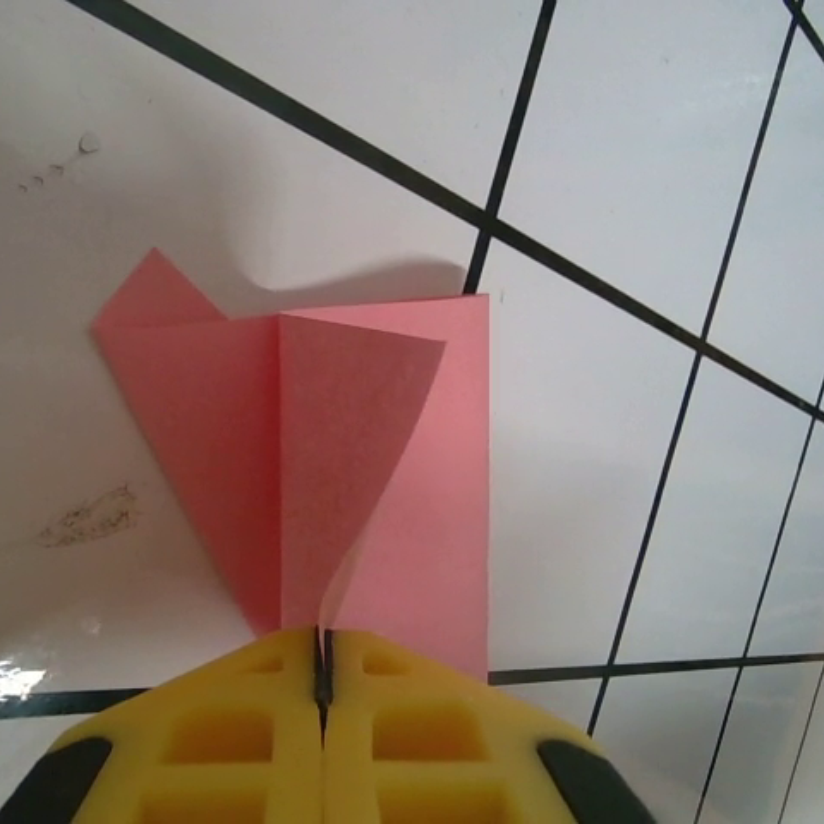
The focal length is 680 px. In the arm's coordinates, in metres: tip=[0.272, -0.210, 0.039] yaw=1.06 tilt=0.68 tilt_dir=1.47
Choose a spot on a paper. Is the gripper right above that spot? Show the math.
Paper: pixel (320, 436)
Going straight down, the gripper lands at: (224, 588)
Gap right in the image: about 0.017 m
Gap up in the image: about 0.025 m
Image right, in the arm's axes = (cos(yaw), sin(yaw)) = (cos(1.06), sin(1.06)) = (0.489, 0.872)
Image up, in the arm's axes = (-sin(yaw), cos(yaw)) = (-0.872, 0.489)
Move = gap right * image right + gap up * image up = 0.017 * (0.489, 0.872) + 0.025 * (-0.872, 0.489) = (-0.013, 0.027) m
New position = tip + move = (0.272, -0.210) + (-0.013, 0.027) = (0.259, -0.183) m
Length of the move = sqrt((-0.013)^2 + 0.027^2) = 0.030 m
Lined up (within 0.02 m)? 0.030 >= 0.02, so no
